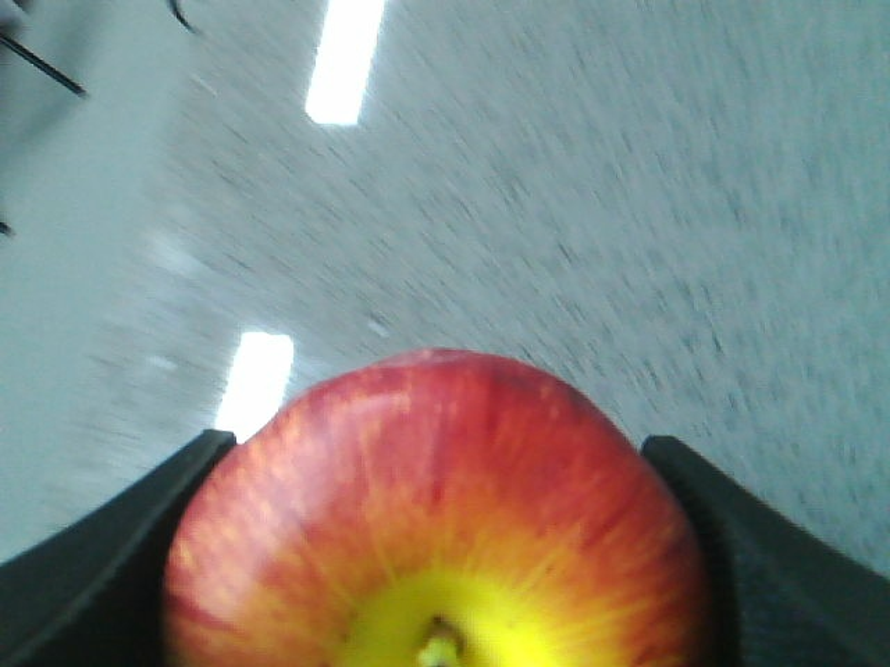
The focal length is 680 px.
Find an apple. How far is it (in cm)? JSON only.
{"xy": [440, 510], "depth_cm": 7.8}
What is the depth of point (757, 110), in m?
0.31
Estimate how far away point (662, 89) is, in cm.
31.8
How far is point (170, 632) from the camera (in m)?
0.08
